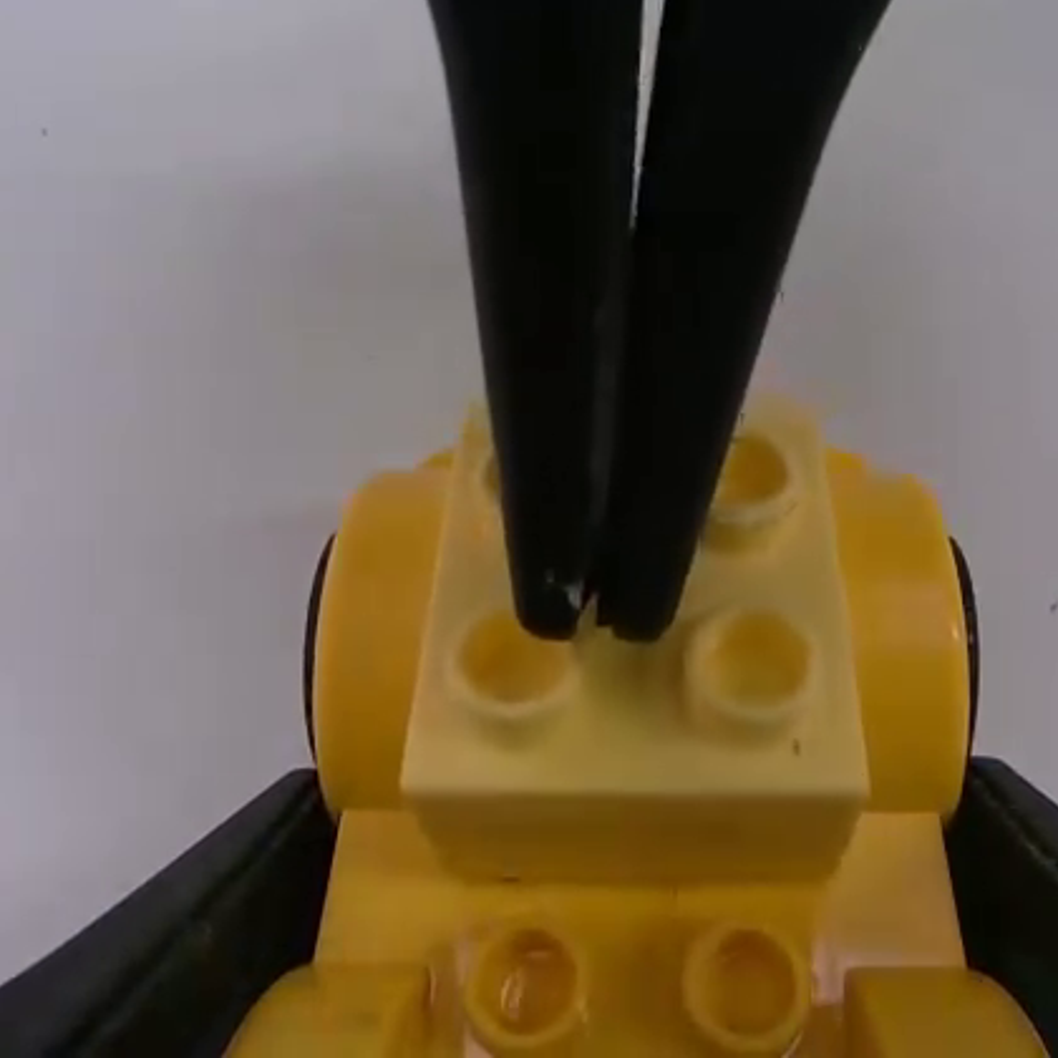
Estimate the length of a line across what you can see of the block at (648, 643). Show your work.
Physical size ≈ 3.1 cm
Endpoints: (422, 650), (850, 637)
Size in the image = √((850 − 422)² + (650 − 637)²) = 428 px
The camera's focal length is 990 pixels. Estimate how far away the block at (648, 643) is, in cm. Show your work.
Depth = focal length × physical size / size in the image = 990 × 3.1 / 428 = 7.2 cm
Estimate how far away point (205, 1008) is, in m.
0.06
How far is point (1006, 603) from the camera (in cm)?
12.0
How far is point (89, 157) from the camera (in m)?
0.17
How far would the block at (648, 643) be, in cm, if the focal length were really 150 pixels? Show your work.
Depth = focal length × physical size / size in the image = 150 × 3.1 / 428 = 1.1 cm
